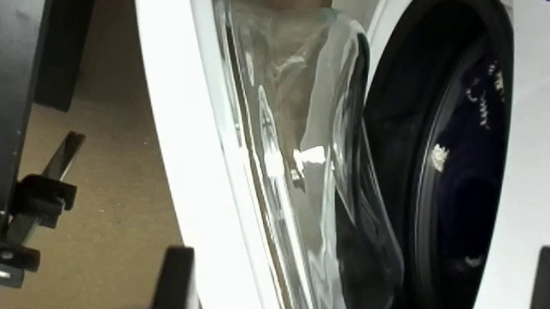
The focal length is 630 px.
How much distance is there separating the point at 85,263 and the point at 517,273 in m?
0.998

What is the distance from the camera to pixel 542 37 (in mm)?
393

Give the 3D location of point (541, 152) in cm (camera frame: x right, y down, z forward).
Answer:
(15.6, -0.1, 37.7)

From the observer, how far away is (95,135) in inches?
44.41

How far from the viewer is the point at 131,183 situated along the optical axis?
3.839ft

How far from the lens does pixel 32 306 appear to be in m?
1.257

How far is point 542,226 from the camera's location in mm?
369

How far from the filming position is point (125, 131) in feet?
3.710

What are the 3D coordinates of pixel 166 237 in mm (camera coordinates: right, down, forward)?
(-215, 165, 1219)

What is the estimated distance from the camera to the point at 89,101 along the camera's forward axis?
1.105m

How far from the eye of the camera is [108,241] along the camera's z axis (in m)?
1.211

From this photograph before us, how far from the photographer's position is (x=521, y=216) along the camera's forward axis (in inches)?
15.51

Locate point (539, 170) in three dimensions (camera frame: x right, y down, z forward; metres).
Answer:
(0.156, 0.010, 0.379)
